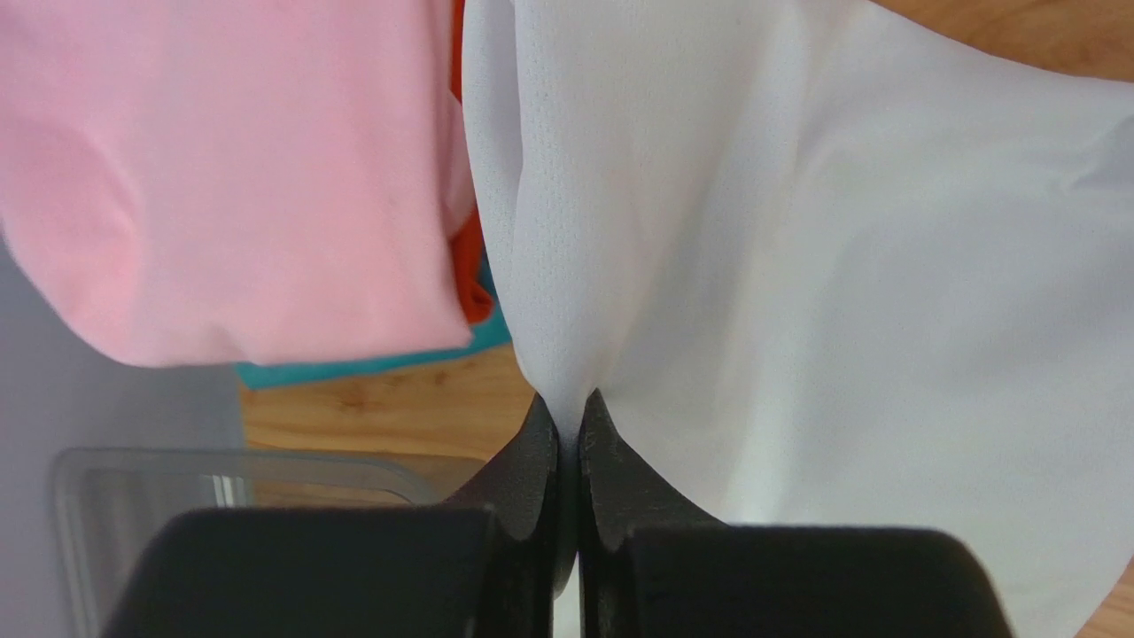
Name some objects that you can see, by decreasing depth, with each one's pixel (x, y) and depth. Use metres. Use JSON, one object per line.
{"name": "clear plastic container", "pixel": [109, 503], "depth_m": 0.372}
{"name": "pink cloth", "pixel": [257, 181], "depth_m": 0.239}

